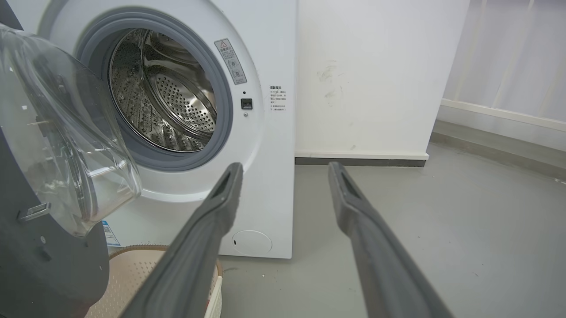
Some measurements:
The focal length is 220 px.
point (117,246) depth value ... 27 inches
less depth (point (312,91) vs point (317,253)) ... point (317,253)
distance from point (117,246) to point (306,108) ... 35 inches
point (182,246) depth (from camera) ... 3 inches
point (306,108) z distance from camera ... 41 inches
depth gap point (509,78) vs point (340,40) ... 12 inches
